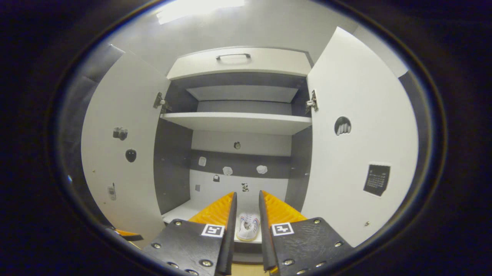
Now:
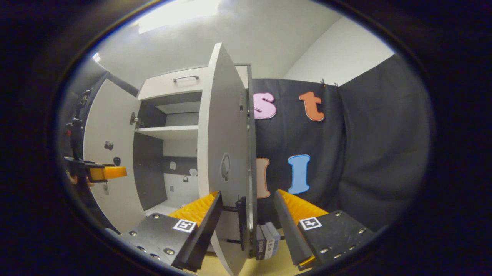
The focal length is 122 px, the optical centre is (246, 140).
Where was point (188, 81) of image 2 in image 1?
[235, 59]
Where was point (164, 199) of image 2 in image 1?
[186, 199]
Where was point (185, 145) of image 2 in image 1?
[219, 138]
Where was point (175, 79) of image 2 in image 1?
[219, 56]
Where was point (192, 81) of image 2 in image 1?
[242, 60]
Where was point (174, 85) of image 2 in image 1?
[217, 63]
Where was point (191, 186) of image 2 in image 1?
[222, 186]
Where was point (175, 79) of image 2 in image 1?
[218, 56]
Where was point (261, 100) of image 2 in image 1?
hidden
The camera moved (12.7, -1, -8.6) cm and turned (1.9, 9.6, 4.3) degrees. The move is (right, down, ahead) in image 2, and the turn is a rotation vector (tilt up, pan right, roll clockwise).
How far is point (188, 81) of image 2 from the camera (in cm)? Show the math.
Match in image 1: (235, 59)
Lens distortion: too large to triangulate
Depth ≈ 39.5 cm
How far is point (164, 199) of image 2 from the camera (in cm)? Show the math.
Match in image 1: (186, 199)
Lens distortion: too large to triangulate
Depth ≈ 53.4 cm
